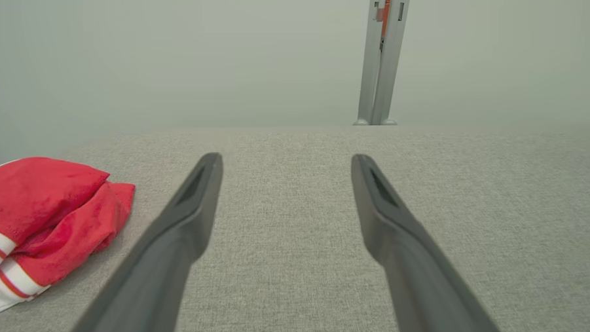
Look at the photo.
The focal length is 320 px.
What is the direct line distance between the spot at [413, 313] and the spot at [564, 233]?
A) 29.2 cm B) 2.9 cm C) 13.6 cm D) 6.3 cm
A)
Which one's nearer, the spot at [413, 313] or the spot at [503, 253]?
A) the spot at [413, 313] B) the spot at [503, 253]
A)
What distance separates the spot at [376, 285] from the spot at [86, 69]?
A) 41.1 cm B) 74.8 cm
B)
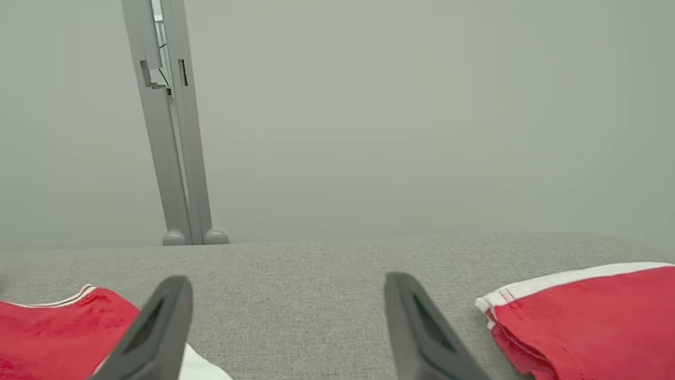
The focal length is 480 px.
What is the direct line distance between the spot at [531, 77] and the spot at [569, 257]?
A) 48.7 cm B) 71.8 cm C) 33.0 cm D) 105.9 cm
C)
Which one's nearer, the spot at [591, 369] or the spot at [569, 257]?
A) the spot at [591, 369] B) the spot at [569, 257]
A)
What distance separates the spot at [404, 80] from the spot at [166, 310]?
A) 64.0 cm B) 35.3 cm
A)
